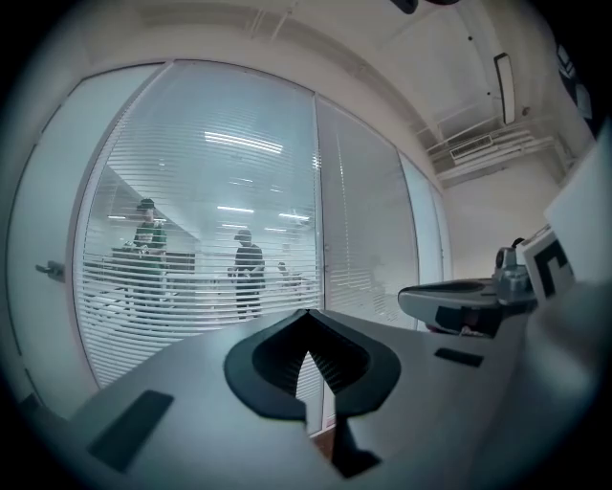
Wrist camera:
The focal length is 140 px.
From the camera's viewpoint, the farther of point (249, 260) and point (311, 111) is point (311, 111).
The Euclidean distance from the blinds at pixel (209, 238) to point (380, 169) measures 123.0 centimetres.
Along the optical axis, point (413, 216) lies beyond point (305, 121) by 46.5 centimetres.
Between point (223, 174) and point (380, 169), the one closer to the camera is point (223, 174).
